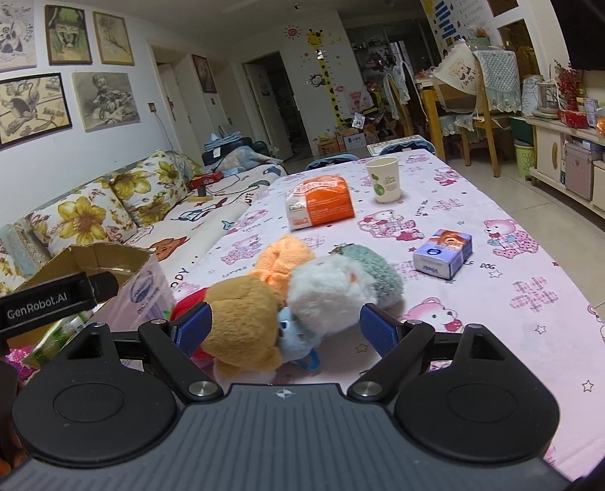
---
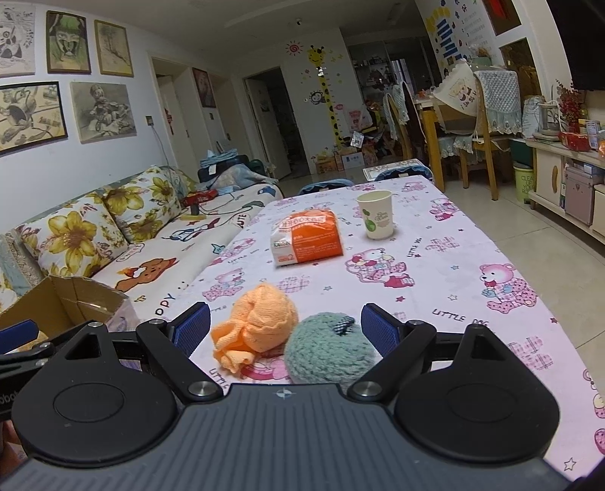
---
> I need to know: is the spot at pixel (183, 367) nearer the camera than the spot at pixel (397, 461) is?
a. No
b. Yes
a.
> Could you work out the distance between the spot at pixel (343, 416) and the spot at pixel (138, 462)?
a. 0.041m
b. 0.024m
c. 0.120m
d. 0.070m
a.
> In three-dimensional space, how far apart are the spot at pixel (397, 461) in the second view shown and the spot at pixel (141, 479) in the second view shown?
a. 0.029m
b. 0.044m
b.
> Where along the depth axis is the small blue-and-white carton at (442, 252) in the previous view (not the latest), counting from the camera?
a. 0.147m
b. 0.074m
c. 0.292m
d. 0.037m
c.
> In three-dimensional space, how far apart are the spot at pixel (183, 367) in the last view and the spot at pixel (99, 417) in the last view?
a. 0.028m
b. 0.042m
a.
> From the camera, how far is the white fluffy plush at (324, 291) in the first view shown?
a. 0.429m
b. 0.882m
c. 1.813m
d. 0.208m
d.
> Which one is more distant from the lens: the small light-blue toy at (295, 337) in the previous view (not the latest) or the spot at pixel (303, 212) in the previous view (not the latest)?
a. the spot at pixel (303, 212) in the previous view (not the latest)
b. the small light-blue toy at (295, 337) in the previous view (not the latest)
a.
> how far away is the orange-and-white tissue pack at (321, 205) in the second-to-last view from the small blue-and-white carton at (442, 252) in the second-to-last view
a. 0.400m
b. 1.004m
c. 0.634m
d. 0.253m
d.
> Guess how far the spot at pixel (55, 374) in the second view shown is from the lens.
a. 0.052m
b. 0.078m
a.
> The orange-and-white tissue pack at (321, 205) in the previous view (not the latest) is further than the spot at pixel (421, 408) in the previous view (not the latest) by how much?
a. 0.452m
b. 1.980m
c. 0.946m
a.
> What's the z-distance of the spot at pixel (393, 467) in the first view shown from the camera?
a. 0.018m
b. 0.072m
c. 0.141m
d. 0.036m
d.
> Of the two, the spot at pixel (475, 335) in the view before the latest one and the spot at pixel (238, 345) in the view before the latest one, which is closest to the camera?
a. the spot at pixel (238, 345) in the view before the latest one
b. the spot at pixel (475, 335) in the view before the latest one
b.
